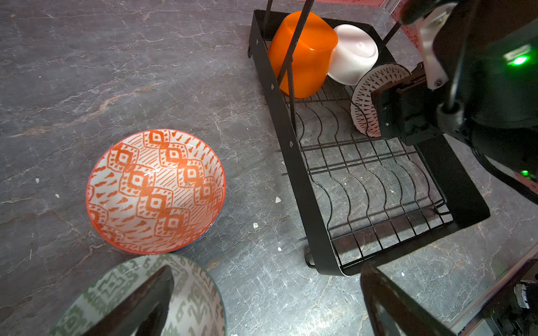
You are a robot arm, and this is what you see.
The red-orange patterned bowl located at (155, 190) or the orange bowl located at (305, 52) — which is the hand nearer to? The red-orange patterned bowl.
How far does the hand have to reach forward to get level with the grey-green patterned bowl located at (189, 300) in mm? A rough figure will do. 48 millimetres.
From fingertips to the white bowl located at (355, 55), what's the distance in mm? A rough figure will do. 374 millimetres.
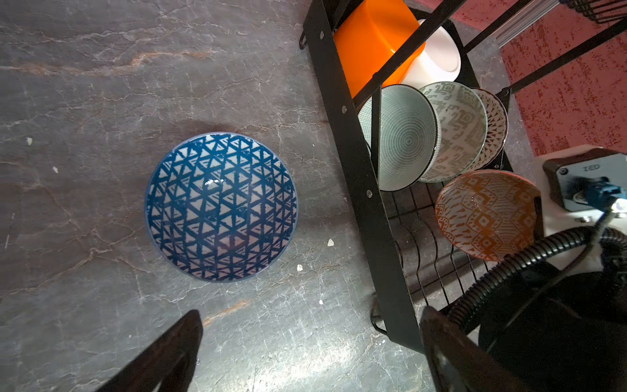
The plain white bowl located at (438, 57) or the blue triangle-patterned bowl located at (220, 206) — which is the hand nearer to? The blue triangle-patterned bowl.
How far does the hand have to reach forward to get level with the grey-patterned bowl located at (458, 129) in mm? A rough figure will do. 242 millimetres.
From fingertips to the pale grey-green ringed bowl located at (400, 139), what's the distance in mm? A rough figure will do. 230 millimetres.
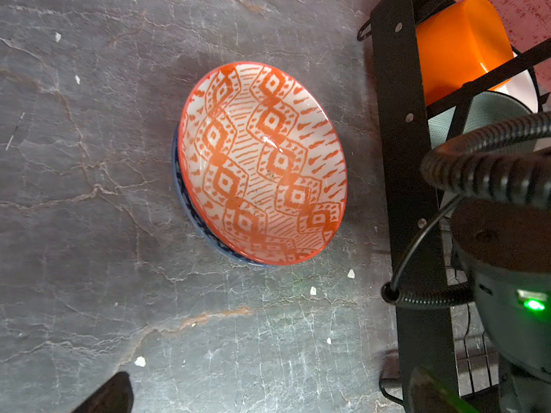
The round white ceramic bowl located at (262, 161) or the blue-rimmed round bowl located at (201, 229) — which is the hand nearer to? The blue-rimmed round bowl.
